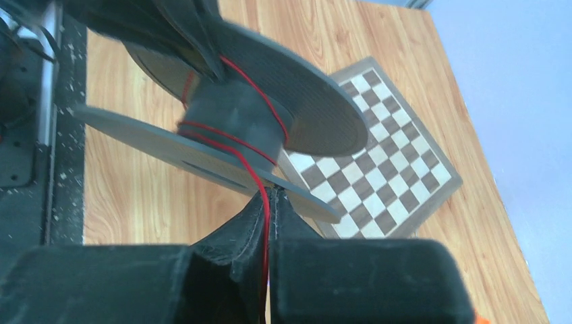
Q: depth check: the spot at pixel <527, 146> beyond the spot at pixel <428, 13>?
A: no
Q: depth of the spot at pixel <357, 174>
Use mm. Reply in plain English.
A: It's 448 millimetres away.
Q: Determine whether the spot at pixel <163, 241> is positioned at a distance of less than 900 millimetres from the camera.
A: yes
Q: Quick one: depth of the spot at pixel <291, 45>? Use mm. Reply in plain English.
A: Its depth is about 523 millimetres.
